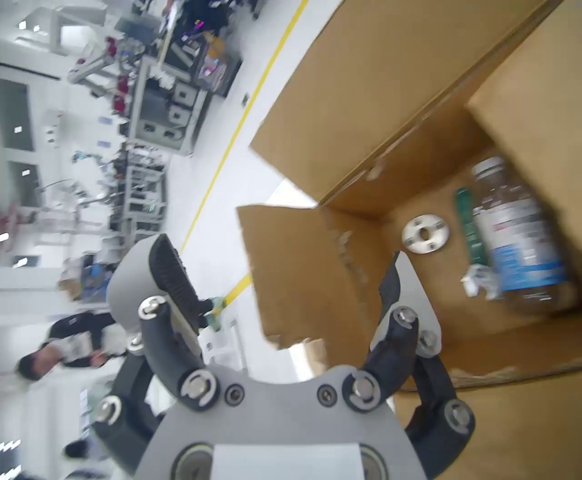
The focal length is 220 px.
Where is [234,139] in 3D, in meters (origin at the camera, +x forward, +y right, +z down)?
(2.269, -0.514, -1.088)

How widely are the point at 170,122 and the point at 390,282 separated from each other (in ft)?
12.318

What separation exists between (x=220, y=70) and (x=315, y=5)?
4.136 ft

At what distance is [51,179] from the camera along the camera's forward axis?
5.195 meters

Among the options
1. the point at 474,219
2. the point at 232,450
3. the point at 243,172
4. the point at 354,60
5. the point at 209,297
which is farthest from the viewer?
the point at 209,297

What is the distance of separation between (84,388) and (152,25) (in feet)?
24.042

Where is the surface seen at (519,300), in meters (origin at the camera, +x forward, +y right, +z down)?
(0.250, 0.296, 0.072)

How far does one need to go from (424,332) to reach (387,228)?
0.337 meters

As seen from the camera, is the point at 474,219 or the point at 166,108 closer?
the point at 474,219

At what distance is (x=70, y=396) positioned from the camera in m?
4.605

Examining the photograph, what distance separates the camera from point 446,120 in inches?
8.65

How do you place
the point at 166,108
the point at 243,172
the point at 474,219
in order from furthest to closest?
the point at 166,108
the point at 243,172
the point at 474,219

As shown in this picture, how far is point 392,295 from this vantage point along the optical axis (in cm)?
9.3

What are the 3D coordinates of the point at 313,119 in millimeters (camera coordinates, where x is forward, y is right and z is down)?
(245, 34, -141)

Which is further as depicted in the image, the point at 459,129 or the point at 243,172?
the point at 243,172

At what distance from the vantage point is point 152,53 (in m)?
2.307

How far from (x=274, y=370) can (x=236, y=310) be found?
65.8cm

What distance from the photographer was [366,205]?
0.343 m

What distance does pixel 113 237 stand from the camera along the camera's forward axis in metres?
4.775

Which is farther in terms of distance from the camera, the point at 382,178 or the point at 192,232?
the point at 192,232

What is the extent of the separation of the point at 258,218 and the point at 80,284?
6.771 meters

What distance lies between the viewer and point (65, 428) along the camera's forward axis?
4.209 metres

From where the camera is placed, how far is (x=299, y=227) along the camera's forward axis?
275 millimetres
